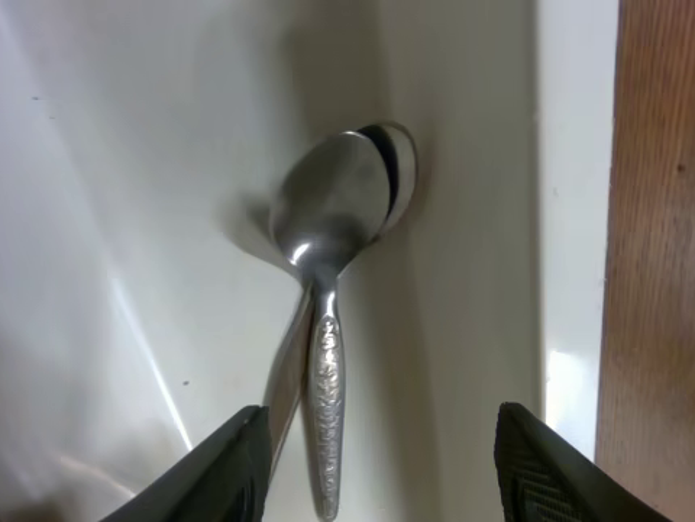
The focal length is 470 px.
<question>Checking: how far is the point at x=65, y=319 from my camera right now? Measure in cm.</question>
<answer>11.2cm</answer>
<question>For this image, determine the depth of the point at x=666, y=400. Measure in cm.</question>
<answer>19.4cm</answer>
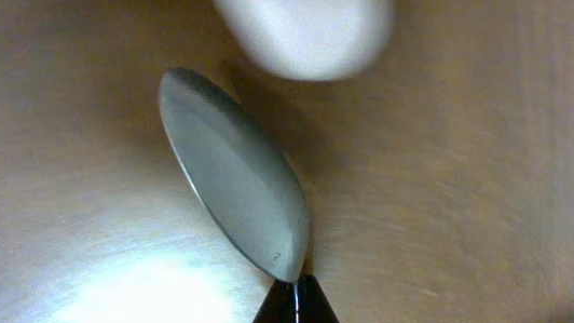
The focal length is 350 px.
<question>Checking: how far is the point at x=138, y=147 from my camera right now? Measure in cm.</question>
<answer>7.0cm</answer>
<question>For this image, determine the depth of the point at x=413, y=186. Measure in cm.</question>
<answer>9.2cm</answer>
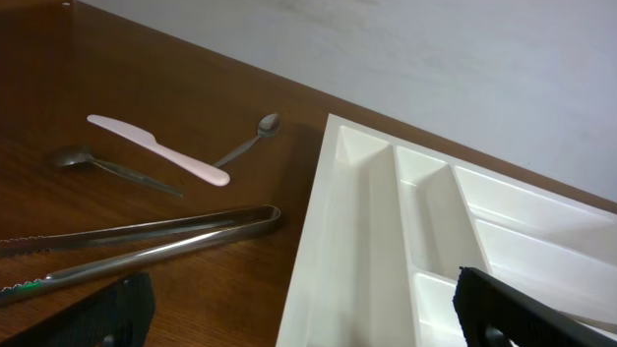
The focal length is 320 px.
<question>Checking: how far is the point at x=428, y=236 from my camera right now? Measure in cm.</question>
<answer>37.0cm</answer>
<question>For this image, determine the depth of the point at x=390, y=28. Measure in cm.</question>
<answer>52.0cm</answer>
